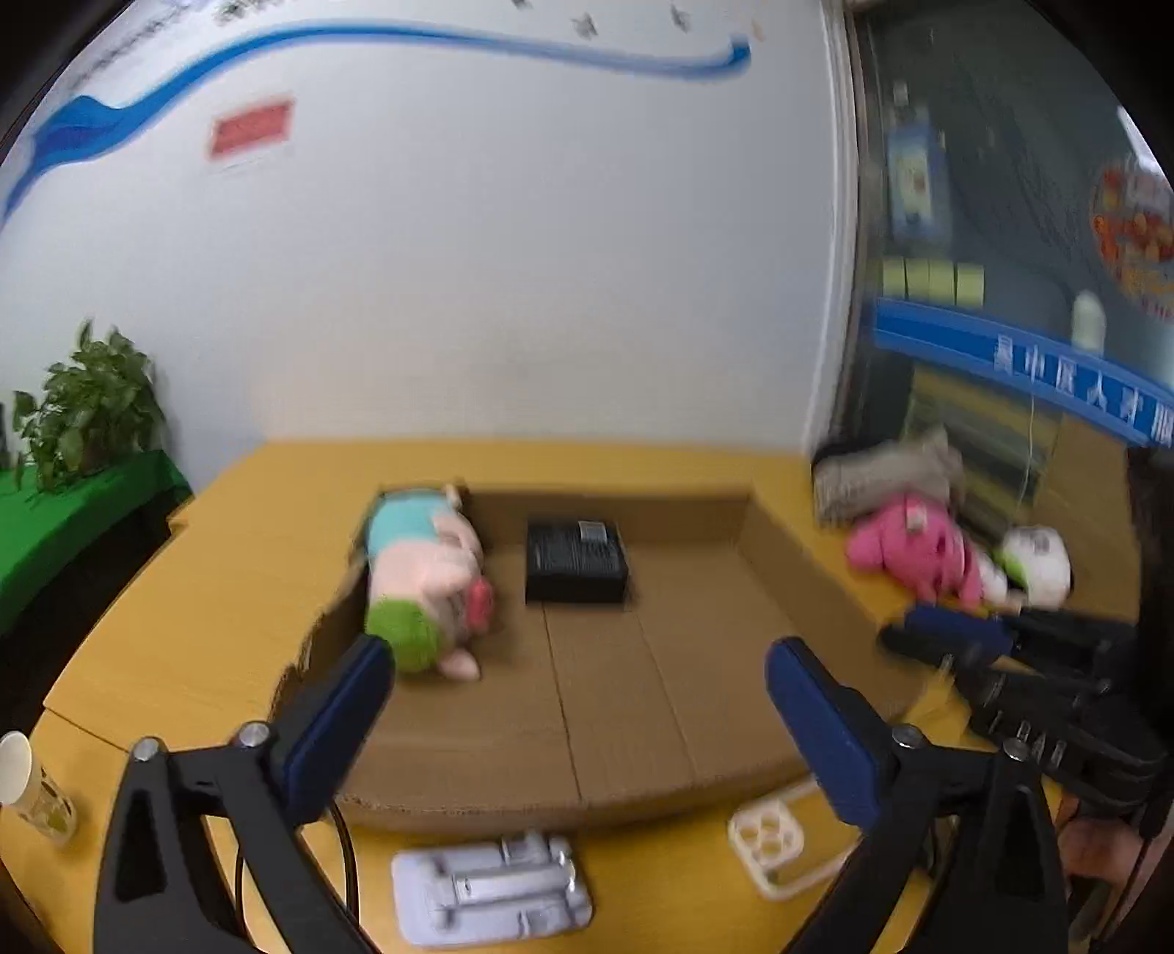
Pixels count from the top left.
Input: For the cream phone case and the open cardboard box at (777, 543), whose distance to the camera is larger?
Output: The open cardboard box.
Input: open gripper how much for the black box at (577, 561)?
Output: Approximately 9.9 cm.
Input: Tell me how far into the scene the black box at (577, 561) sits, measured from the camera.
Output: Approximately 43.4 cm.
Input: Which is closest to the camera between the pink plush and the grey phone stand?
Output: The grey phone stand.
